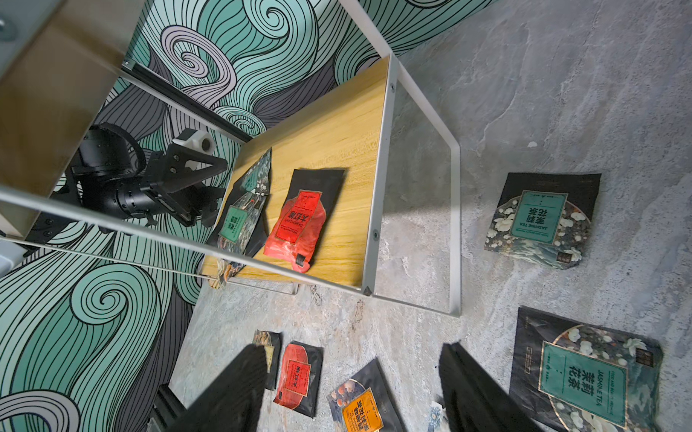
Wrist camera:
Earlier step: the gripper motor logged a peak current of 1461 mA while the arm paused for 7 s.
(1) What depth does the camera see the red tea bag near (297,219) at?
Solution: 0.227 metres
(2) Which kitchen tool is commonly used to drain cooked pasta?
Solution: A colander
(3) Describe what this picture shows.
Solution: A gripper's camera looks at a metal-framed rack and several dark packets, some lying on a grey stone-like surface, with a swirl-patterned backdrop and another robot gripper behind.
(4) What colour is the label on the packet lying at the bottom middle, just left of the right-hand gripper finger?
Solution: The label is orange.
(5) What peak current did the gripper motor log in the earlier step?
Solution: The gripper motor logged a peak current of 1461 mA.
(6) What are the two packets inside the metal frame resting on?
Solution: A wooden shelf board
